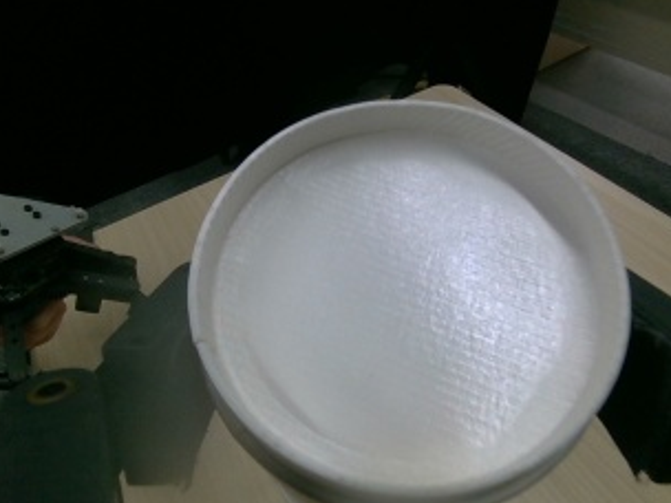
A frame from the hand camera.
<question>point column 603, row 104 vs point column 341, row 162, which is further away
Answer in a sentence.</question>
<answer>Of point column 603, row 104 and point column 341, row 162, the one sitting further away is point column 603, row 104.</answer>
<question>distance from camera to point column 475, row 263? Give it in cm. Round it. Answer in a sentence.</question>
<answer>Along the camera's viewing axis, point column 475, row 263 is 8 centimeters out.</answer>
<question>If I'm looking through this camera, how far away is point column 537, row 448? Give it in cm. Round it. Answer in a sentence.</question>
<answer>The camera is separated from point column 537, row 448 by 6 centimeters.</answer>
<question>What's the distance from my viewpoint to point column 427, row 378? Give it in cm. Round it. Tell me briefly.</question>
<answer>Point column 427, row 378 sits 7 centimeters from the camera.</answer>
